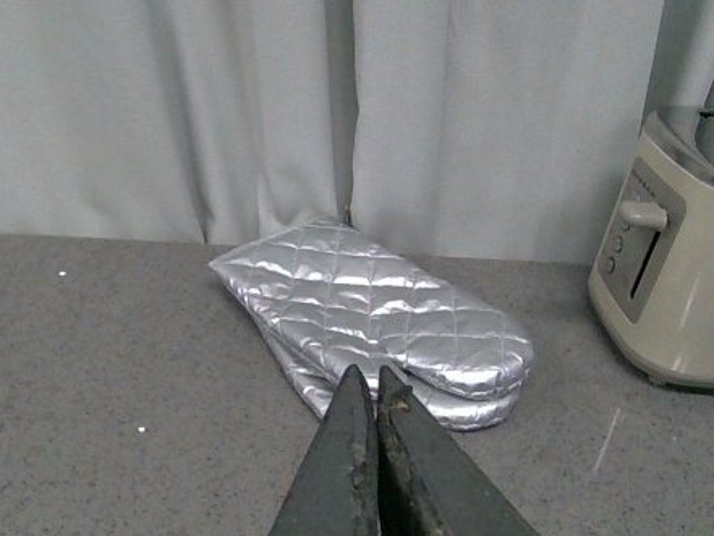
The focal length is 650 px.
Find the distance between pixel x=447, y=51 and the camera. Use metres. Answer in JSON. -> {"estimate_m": 0.580}
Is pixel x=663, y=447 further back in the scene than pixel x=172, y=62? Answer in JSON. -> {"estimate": false}
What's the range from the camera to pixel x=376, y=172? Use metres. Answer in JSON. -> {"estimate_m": 0.623}
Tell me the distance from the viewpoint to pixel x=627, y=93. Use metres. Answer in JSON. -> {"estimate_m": 0.593}
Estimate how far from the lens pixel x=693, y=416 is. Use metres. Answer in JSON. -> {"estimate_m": 0.523}
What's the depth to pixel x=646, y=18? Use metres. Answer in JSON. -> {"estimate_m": 0.557}
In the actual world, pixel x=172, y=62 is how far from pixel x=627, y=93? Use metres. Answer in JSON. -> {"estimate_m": 0.409}
